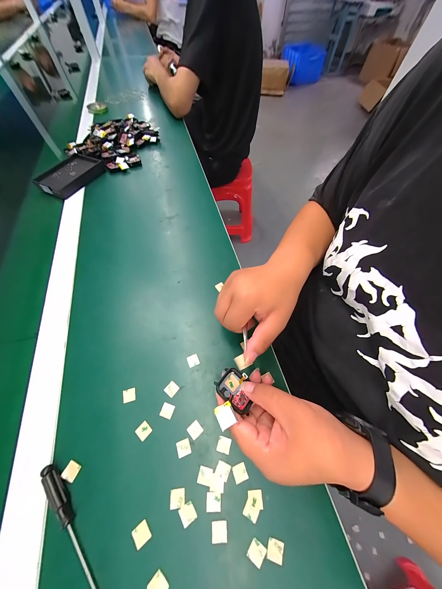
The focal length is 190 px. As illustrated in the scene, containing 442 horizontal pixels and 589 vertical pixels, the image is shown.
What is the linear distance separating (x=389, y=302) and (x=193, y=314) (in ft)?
0.825

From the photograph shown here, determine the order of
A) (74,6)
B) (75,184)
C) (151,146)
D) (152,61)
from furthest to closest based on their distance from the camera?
(74,6), (152,61), (151,146), (75,184)

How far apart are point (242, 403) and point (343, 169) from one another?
35.1 centimetres

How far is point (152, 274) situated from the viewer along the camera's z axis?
348 millimetres

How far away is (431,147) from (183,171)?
479 millimetres

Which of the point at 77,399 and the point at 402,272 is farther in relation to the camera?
the point at 77,399

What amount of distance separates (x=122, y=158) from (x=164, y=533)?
2.325 ft

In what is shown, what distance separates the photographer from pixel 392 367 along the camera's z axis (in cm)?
20.3

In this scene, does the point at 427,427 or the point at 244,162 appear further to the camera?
the point at 244,162

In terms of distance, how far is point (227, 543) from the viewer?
0.635ft

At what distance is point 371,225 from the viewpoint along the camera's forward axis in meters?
0.217

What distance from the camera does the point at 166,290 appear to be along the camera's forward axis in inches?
13.13

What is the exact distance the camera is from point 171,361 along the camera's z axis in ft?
0.907

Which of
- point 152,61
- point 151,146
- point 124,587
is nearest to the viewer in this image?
point 124,587

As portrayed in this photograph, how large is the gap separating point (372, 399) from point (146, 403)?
0.289 m

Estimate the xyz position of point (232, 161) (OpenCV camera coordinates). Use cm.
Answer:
(5.7, -66.5, 94.5)

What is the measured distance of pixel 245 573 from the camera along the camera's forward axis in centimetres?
18.3

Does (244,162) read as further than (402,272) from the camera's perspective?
Yes

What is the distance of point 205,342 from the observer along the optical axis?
0.291 m

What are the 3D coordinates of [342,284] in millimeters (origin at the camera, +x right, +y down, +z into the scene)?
(170, -14, 264)

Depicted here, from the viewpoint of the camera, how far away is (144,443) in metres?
0.229

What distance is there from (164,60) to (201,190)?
827mm

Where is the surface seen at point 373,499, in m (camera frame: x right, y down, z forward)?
(0.136, 0.183, 0.168)
